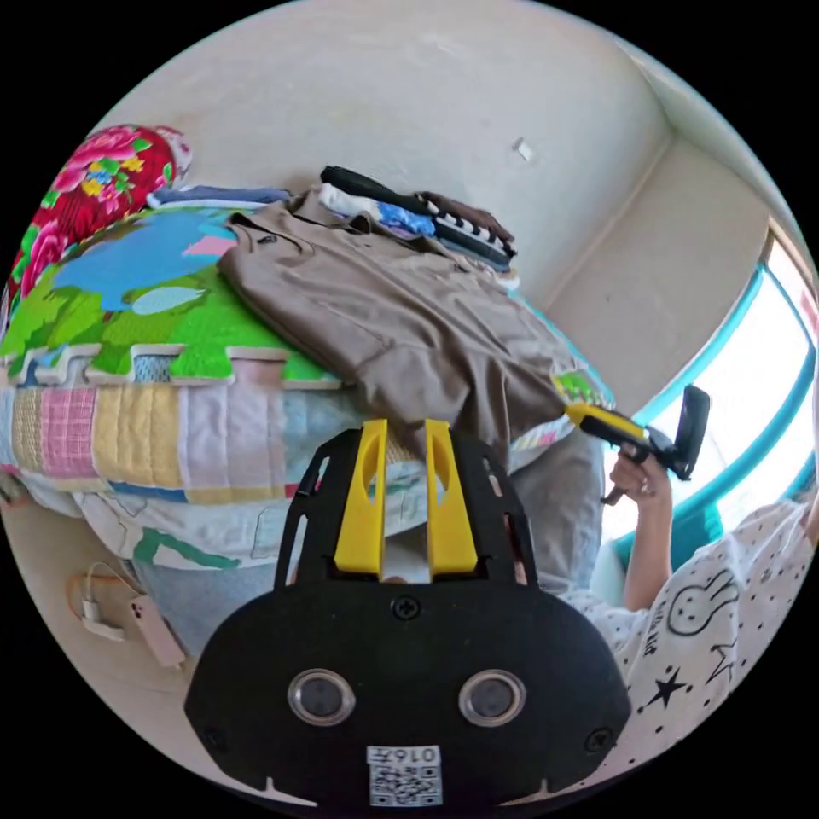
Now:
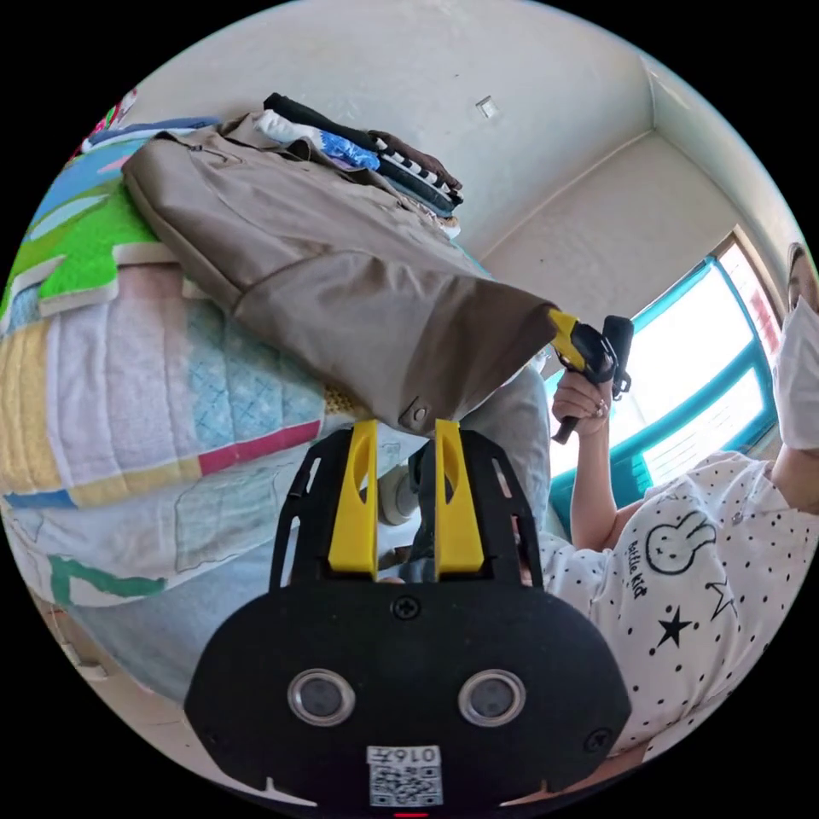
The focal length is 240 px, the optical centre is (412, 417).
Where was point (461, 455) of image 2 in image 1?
moved
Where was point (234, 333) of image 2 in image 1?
[313, 410]
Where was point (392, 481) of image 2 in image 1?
hidden
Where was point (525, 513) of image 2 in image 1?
on the gripper
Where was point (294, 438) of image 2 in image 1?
hidden
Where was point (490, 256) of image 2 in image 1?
[556, 301]
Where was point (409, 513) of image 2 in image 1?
hidden
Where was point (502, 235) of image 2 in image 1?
[565, 277]
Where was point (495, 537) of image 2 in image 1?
on the gripper
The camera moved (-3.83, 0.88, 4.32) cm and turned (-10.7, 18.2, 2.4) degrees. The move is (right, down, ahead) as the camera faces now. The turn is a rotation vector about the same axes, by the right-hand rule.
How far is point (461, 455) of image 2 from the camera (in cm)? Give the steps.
Match in image 1: it moved, so can't triangulate
Depth by eye ≈ 9.5 cm
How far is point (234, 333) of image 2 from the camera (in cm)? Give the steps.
Match in image 1: (313, 410)
Lens distortion: too large to triangulate
Depth by eye ≈ 8.8 cm
